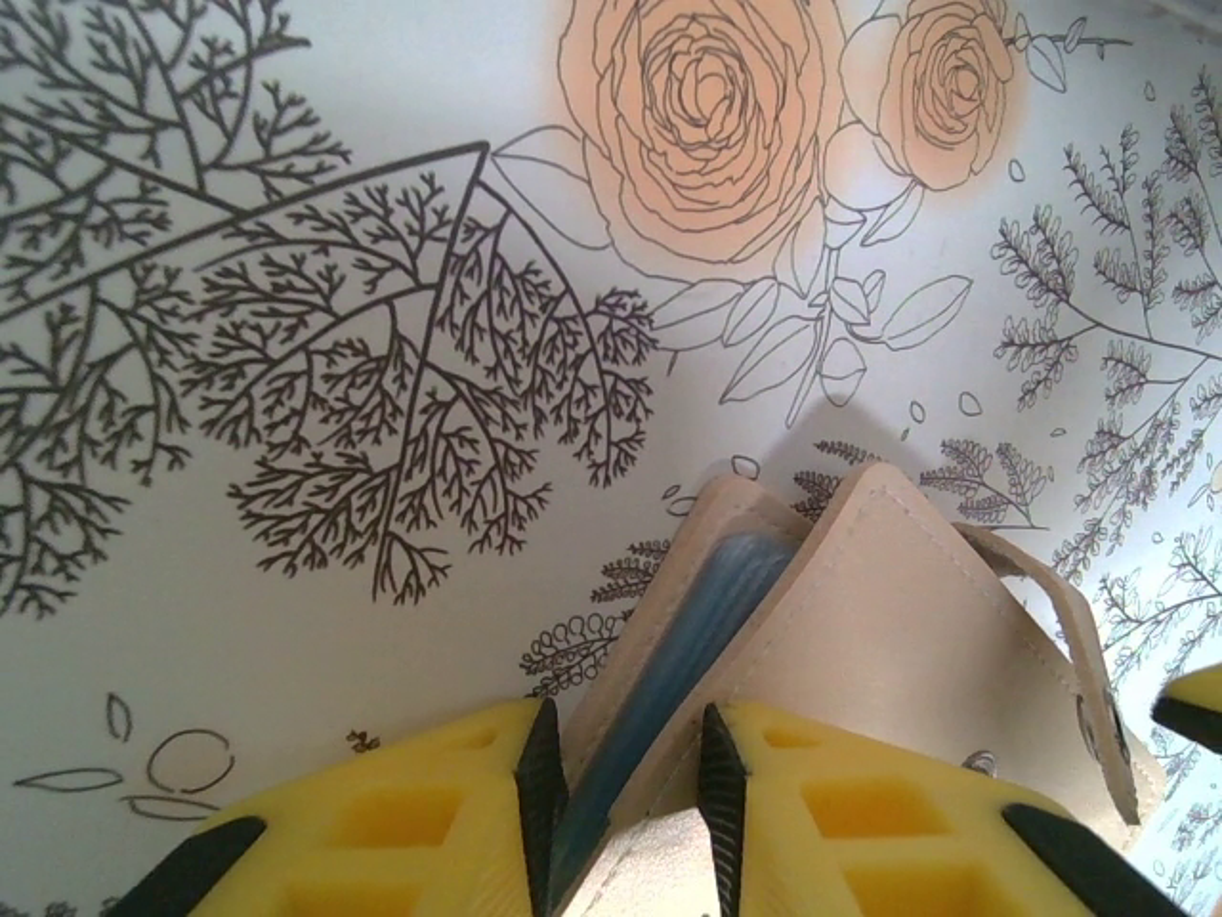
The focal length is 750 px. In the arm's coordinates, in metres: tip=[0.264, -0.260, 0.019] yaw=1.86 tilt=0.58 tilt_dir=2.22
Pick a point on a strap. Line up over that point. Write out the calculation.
Strap: at (1007, 558)
Going straight down, the gripper lands at: (628, 728)
Gap right in the picture: about 0.068 m
Gap up in the picture: about 0.010 m
Picture right, in the arm's axes = (cos(yaw), sin(yaw)) = (cos(1.86), sin(1.86)) = (-0.285, 0.958)
Picture up, in the arm's axes = (-sin(yaw), cos(yaw)) = (-0.958, -0.285)
Move = gap right * picture right + gap up * picture up = 0.068 * (-0.285, 0.958) + 0.010 * (-0.958, -0.285) = (-0.029, 0.062) m
New position = tip + move = (0.264, -0.260) + (-0.029, 0.062) = (0.235, -0.198) m
Distance to move = sqrt((-0.029)^2 + 0.062^2) = 0.068 m
Already lined up (within 0.02 m)? 0.068 >= 0.02, so no
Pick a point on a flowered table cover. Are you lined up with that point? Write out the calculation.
Flowered table cover: at (401, 304)
Going straight down, the gripper lands at: (628, 728)
Gap right in the picture: about -0.023 m
Gap up in the picture: about 0.054 m
Picture right, in the arm's axes = (cos(yaw), sin(yaw)) = (cos(1.86), sin(1.86)) = (-0.285, 0.958)
Picture up, in the arm's axes = (-sin(yaw), cos(yaw)) = (-0.958, -0.285)
Move = gap right * picture right + gap up * picture up = -0.023 * (-0.285, 0.958) + 0.054 * (-0.958, -0.285) = (-0.045, -0.037) m
New position = tip + move = (0.264, -0.260) + (-0.045, -0.037) = (0.219, -0.297) m
Distance to move = sqrt((-0.045)^2 + (-0.037)^2) = 0.058 m
Lined up (within 0.02 m)? 0.058 >= 0.02, so no
